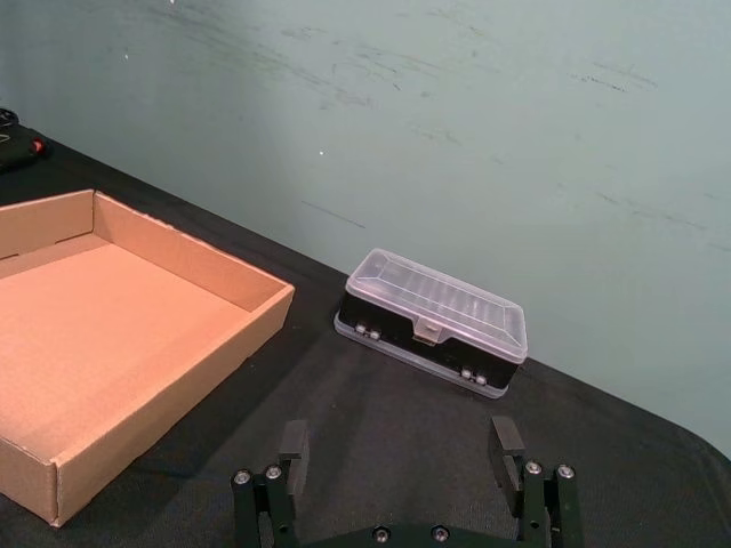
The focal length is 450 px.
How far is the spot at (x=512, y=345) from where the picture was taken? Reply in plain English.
36.3cm from the camera.
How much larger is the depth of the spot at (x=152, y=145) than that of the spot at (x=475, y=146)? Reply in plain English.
About 19.7cm further away.
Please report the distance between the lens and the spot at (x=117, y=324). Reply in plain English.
It's about 30.6cm away.
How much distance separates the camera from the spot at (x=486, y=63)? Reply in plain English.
The spot at (x=486, y=63) sits about 60.2cm away.
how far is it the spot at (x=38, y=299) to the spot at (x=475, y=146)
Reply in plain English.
Somewhere around 55.0cm.
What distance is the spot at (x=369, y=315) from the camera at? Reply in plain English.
36.7cm.
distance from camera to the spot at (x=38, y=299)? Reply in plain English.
I'd say 30.3cm.
